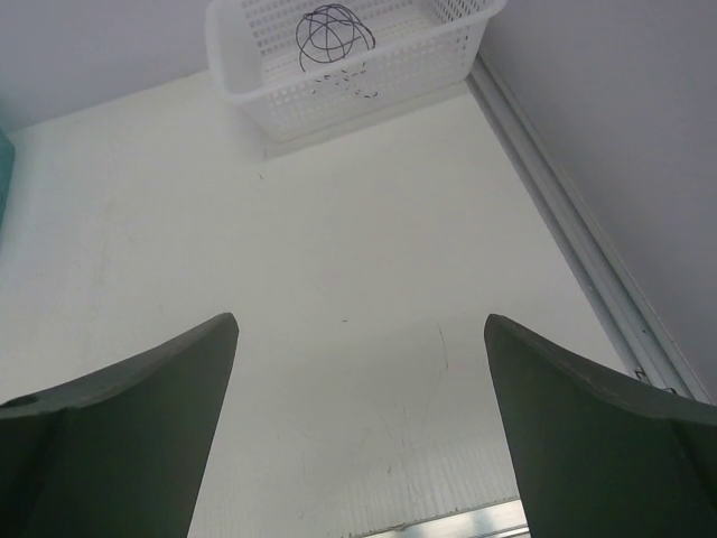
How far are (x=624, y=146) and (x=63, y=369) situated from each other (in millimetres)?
606

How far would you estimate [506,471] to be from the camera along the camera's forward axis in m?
0.332

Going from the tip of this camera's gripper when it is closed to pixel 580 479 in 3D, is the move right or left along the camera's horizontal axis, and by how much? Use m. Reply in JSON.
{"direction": "right", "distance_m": 0.044}

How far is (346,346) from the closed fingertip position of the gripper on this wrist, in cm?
26.8

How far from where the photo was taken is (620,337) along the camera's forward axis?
0.371 metres

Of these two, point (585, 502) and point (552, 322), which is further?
point (552, 322)

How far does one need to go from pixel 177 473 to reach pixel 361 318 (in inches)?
12.69

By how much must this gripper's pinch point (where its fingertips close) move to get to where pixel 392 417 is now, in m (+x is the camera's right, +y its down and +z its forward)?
(0.029, 0.103, 0.221)

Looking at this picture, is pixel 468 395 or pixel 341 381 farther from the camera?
pixel 341 381

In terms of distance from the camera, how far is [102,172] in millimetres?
634

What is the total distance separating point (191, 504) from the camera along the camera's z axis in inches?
4.47

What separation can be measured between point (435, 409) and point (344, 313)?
0.127 m

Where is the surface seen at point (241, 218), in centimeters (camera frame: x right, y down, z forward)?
(-14.3, -6.9, 52.7)

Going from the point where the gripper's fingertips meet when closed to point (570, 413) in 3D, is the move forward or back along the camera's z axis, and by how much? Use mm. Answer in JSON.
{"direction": "back", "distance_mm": 62}

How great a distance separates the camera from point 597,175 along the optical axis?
1.458 feet

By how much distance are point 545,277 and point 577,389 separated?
1.146 ft

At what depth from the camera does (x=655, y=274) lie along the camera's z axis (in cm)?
38.5

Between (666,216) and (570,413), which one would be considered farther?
(666,216)

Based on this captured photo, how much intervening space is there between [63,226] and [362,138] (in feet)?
1.381

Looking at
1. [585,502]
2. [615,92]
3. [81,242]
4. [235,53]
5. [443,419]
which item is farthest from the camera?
[235,53]

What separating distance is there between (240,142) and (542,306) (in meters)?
0.445

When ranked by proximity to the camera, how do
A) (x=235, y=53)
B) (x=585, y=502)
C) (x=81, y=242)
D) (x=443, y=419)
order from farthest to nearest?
(x=235, y=53) > (x=81, y=242) > (x=443, y=419) > (x=585, y=502)

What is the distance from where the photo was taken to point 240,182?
1.841ft

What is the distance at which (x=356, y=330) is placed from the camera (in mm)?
419

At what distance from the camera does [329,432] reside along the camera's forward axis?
375 millimetres

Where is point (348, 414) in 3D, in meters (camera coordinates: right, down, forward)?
(-0.009, 0.121, 0.380)

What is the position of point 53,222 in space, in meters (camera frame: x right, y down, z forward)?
(-0.422, -0.072, 0.595)
